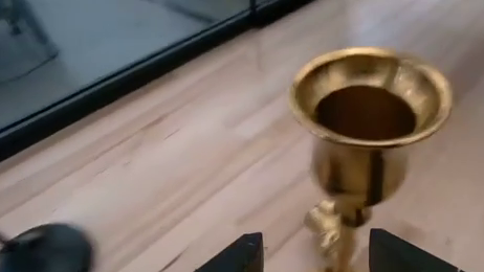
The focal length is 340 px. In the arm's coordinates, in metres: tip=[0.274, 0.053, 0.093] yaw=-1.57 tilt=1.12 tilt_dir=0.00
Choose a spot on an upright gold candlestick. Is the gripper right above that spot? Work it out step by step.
Upright gold candlestick: pixel (366, 111)
Where the gripper would land: (319, 246)
Error right in the image: about 0.009 m
Error up in the image: about 0.006 m
Image right, in the arm's axes = (cos(yaw), sin(yaw)) = (cos(-1.57), sin(-1.57)) = (0.001, -1.000)
Image up, in the arm's axes = (-sin(yaw), cos(yaw)) = (1.000, 0.001)
Move = error right * image right + error up * image up = 0.009 * (0.001, -1.000) + 0.006 * (1.000, 0.001) = (0.006, -0.009) m
New position = tip + move = (0.274, 0.053) + (0.006, -0.009) = (0.280, 0.044) m
Length of the move = sqrt(0.006^2 + (-0.009)^2) = 0.011 m
Lined up (within 0.02 m)? 0.011 < 0.02, so yes
